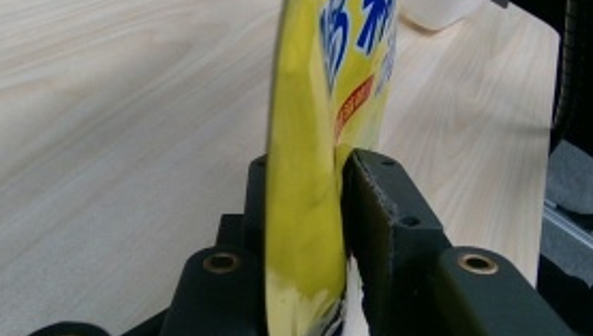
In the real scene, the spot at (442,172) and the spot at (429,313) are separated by 221 mm, point to point.
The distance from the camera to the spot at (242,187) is 219 mm.
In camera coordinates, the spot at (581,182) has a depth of 1589 mm.
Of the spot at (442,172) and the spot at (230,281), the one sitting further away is the spot at (442,172).
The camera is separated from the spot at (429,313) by 79 mm.
